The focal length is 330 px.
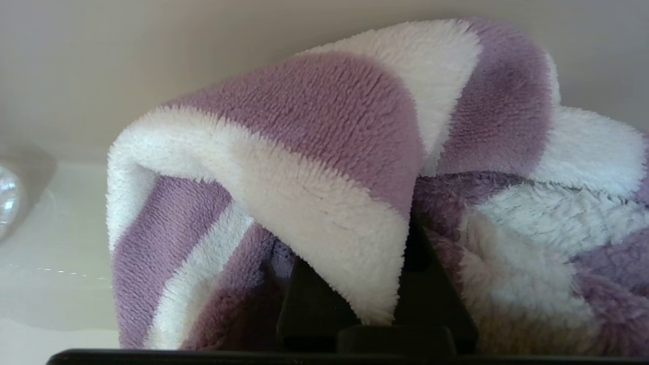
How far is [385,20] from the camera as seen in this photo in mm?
131

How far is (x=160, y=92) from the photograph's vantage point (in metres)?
0.17

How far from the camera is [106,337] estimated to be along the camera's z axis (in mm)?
180

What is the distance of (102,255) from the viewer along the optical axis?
0.648 ft

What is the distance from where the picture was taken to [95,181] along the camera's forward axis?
0.21 m
